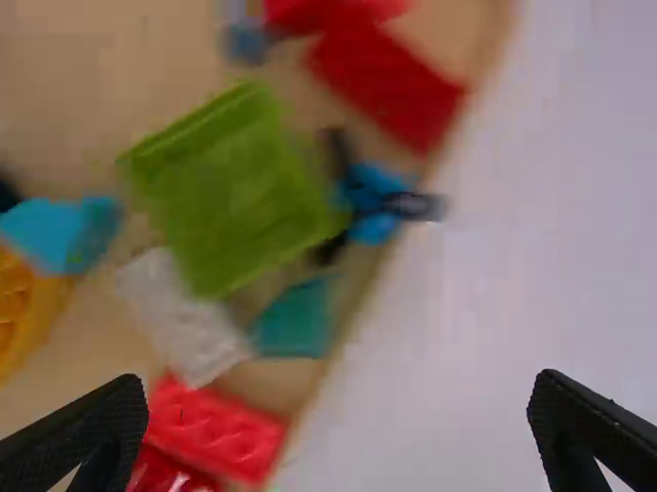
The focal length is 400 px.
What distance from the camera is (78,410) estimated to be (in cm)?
7.3

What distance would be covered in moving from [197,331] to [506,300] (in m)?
0.15

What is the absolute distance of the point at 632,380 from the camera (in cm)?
19.8

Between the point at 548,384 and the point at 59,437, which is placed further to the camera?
the point at 548,384

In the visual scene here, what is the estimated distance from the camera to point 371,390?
200mm

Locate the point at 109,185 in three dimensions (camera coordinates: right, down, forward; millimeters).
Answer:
(-111, -32, 194)

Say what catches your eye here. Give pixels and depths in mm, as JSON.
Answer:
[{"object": "red studded block", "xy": [217, 429], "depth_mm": 186}]

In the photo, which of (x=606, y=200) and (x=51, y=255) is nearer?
(x=51, y=255)

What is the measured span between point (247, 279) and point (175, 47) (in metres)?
0.12

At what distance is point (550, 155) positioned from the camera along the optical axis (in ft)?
0.63

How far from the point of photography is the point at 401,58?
16.4 centimetres

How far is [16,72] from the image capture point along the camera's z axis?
19.1 centimetres

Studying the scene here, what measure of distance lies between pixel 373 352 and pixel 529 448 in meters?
0.09

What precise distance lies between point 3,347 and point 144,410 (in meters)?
0.13

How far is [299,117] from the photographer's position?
188 millimetres

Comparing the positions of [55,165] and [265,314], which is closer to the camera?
[265,314]

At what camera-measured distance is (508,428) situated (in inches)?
7.90

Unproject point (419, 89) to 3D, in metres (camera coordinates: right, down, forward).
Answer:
(0.034, -0.066, 0.165)
